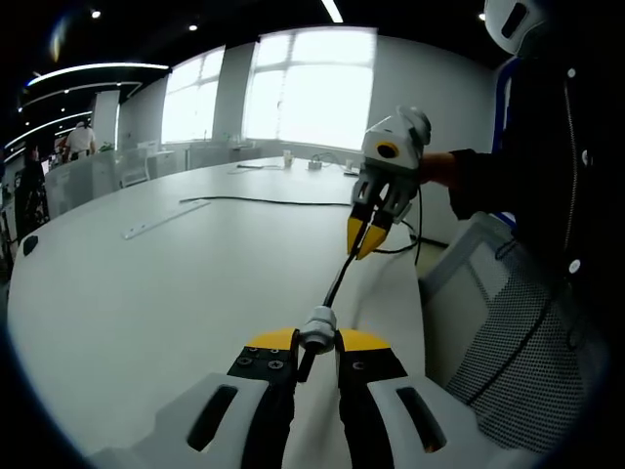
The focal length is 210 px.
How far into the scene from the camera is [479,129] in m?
1.569

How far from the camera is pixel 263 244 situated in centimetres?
38.7

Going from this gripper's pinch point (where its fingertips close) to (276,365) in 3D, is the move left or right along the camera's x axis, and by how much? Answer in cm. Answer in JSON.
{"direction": "left", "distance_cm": 1.9}

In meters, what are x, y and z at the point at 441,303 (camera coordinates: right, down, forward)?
(0.194, 0.103, 0.264)

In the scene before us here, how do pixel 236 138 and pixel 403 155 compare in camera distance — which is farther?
pixel 236 138

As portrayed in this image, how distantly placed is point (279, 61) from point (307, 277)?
10.203ft

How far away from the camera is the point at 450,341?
0.192 metres

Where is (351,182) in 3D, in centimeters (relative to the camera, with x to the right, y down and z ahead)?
(19.7, -30.5, 112.5)

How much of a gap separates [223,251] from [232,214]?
186 mm

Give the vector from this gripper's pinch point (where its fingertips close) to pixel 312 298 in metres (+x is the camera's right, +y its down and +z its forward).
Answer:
(-0.009, 0.026, 0.157)

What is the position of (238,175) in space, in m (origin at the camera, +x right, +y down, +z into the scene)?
(-0.401, -0.316, 0.985)

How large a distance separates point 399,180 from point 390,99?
7.576 ft

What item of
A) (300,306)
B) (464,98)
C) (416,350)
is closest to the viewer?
(416,350)

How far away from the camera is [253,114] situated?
2.535 meters

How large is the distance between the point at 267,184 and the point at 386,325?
0.753 metres

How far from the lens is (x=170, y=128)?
9.991 ft

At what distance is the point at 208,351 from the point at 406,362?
21.7 cm

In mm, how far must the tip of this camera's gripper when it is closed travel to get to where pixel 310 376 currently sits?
94

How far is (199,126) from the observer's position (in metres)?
2.830

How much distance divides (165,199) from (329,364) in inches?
27.45

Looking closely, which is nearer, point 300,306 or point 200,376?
point 200,376

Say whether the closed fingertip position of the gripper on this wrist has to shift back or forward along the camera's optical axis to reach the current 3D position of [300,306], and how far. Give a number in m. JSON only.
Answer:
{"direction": "forward", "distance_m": 0.140}

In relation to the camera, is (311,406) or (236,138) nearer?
(311,406)

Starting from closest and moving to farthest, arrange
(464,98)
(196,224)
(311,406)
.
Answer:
(311,406) → (196,224) → (464,98)

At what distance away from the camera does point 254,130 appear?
8.614 ft

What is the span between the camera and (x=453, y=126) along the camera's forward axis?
5.569ft

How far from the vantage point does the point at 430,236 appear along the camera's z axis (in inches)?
89.17
